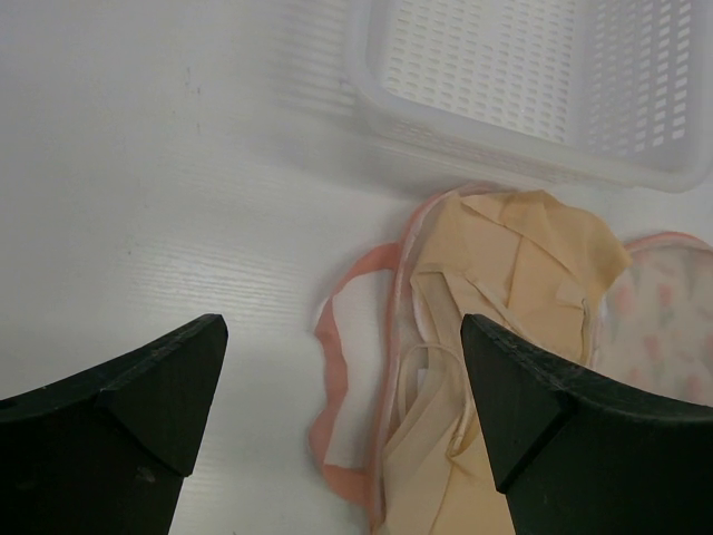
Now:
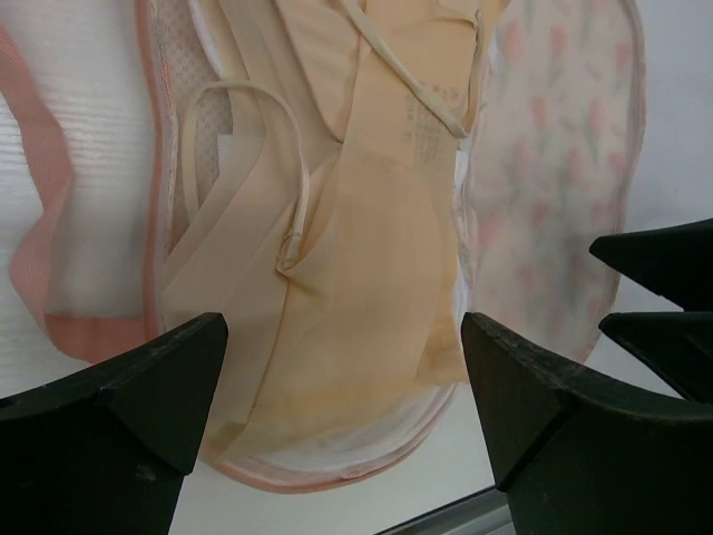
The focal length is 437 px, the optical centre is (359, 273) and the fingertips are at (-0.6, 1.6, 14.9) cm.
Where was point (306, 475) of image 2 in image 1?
out of view
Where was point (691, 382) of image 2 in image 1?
out of view
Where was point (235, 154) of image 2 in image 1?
[428, 381]
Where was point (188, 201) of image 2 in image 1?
[400, 408]
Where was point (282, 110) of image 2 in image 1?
[456, 360]
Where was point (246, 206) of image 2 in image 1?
[433, 413]
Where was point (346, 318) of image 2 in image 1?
[491, 497]
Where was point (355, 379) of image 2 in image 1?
out of view
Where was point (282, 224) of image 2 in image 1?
[452, 428]
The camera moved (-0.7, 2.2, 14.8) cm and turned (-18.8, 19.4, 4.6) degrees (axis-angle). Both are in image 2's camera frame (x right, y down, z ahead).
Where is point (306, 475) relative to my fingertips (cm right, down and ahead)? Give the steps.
Match in image 1: out of view, so can't triangulate
Estimated depth: about 20.9 cm
Right of the camera = (x - centre x) * depth / focal length = (306 - 359) * 20.9 / 437 = -2.5 cm
Down from the camera = (y - centre y) * depth / focal length = (475 - 273) * 20.9 / 437 = 9.7 cm
Offset = (right, down, depth) - fingertips = (-2.5, 9.7, 20.9) - (-0.6, 1.6, 14.9) = (-1.9, 8.1, 6.0) cm
Between the fingers? no
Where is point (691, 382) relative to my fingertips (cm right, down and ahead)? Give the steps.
Match in image 1: out of view, so can't triangulate
Estimated depth: about 21.9 cm
Right of the camera: about 16.9 cm
Down from the camera: about 5.5 cm
Offset = (right, down, depth) - fingertips = (16.9, 5.5, 21.9) - (-0.6, 1.6, 14.9) = (17.5, 3.9, 7.0) cm
Between the fingers? no
